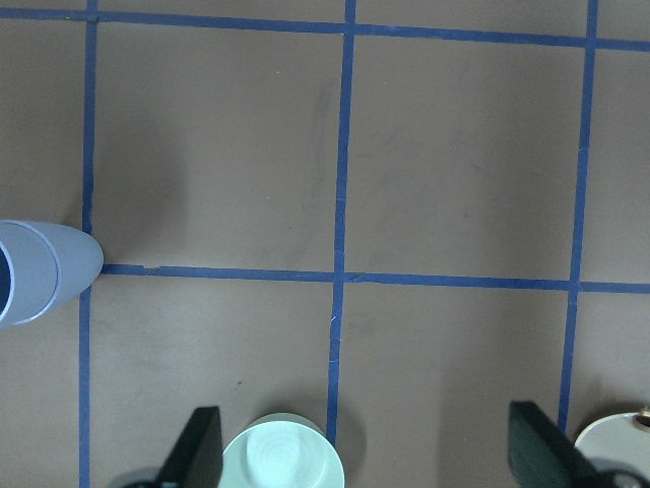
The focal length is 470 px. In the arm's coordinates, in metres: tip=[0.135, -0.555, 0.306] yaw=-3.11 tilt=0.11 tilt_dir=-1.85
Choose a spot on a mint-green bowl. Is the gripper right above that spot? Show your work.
Mint-green bowl: at (283, 461)
Spot straight below the gripper: (330, 301)
Offset right in the picture ≈ -0.049 m
Offset up in the picture ≈ -0.159 m
Picture right, in the arm's axes = (cos(yaw), sin(yaw)) = (cos(-3.11), sin(-3.11)) = (-1.000, -0.032)
Picture up, in the arm's axes = (-sin(yaw), cos(yaw)) = (0.032, -1.000)
Move = offset right · picture right + offset up · picture up = -0.049 · (-1.000, -0.032) + (-0.159) · (0.032, -1.000) = (0.044, 0.161) m
Target = tip + move = (0.135, -0.555) + (0.044, 0.161) = (0.179, -0.394) m
Length of the move = √(0.044² + 0.161²) = 0.167 m
Lined up (within 0.02 m)? 0.167 ≥ 0.02, so no
